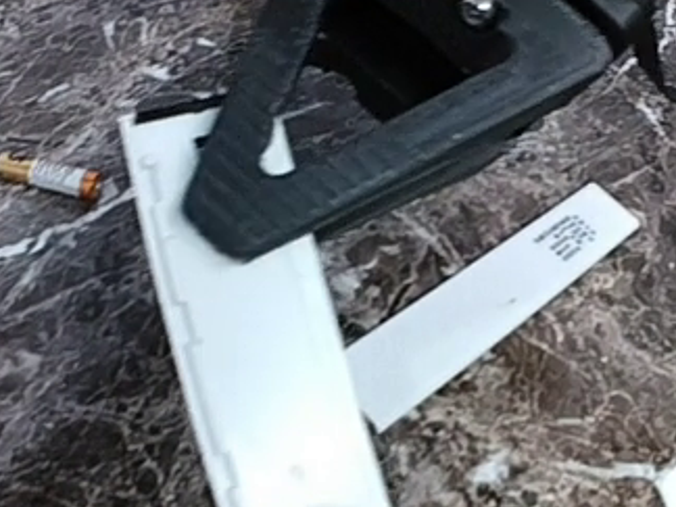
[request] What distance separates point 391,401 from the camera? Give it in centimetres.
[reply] 21.9cm.
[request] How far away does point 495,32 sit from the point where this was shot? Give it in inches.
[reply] 4.9in.
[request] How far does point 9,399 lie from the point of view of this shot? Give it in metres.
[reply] 0.203m.
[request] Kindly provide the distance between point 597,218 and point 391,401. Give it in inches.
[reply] 4.9in.
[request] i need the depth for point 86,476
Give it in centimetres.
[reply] 19.1cm.
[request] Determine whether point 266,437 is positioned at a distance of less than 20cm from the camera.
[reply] Yes.
